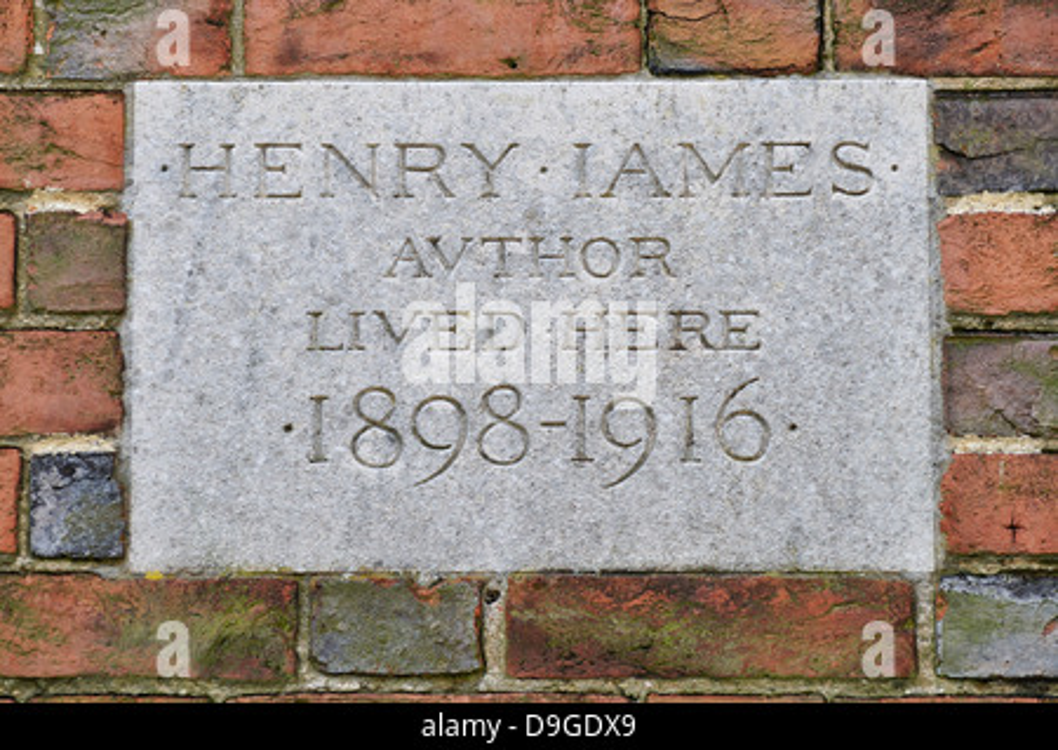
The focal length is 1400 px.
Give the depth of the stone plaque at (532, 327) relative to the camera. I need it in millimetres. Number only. 788
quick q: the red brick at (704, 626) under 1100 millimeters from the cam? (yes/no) yes
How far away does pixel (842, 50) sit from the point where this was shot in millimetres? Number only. 793
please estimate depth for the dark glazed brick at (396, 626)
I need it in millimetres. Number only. 788
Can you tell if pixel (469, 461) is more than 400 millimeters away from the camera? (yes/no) yes
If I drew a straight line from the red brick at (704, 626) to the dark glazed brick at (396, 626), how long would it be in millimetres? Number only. 173
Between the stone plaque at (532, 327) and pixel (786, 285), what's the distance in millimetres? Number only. 144
